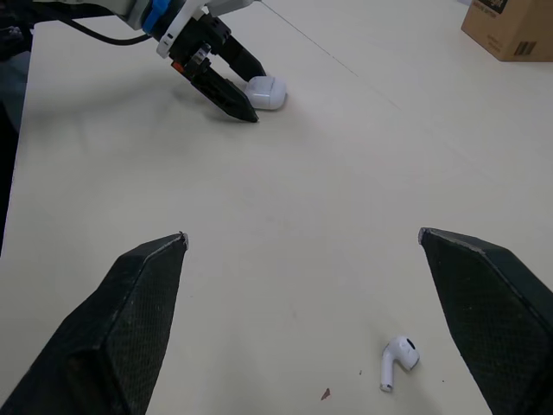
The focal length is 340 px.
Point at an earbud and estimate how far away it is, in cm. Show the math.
Pixel: (397, 358)
Edges: (381, 376), (412, 342)
Span in pixels = sqrt((412 - 381)^2 + (376 - 342)^2) = 46 px
Physical span ≈ 2.5 cm
Distance from the camera = focal length * physical span / span in pixels = 340 * 2.5 / 46 = 18.5 cm
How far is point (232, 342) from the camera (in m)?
0.193
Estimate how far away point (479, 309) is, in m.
0.074
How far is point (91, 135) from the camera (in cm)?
32.3
